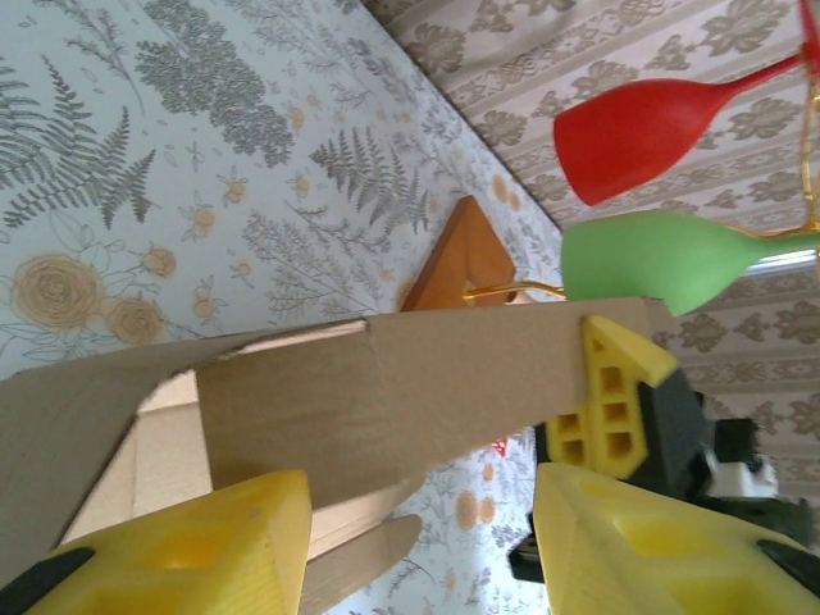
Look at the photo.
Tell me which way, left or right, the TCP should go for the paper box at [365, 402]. left
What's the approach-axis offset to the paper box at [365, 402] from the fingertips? 2 centimetres
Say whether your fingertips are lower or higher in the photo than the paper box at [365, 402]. lower
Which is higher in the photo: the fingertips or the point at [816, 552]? the fingertips
